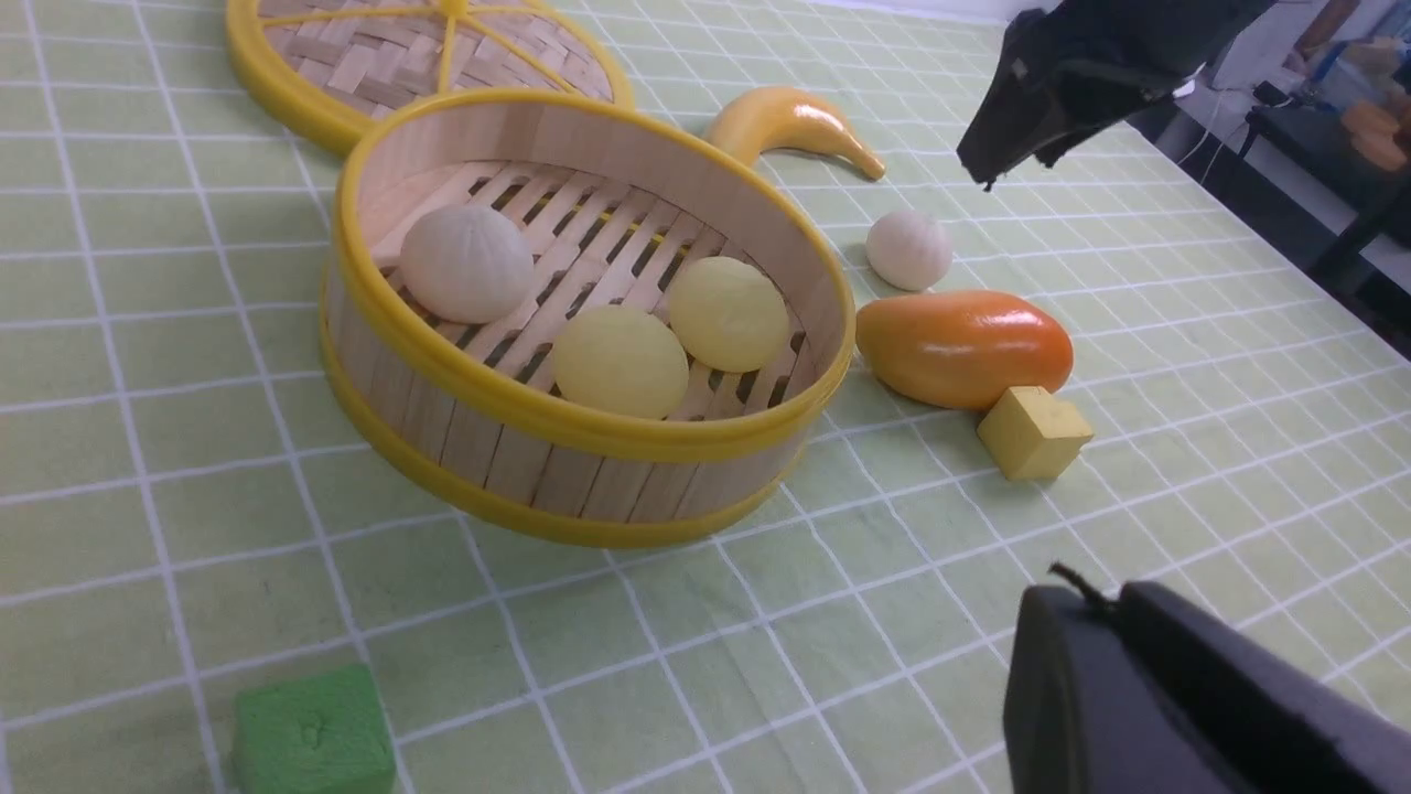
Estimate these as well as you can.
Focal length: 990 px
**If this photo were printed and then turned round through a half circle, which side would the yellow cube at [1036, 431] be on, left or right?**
left

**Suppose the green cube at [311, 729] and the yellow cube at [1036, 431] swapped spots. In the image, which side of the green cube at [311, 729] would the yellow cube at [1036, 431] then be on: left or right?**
left

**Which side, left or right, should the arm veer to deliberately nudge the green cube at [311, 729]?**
left

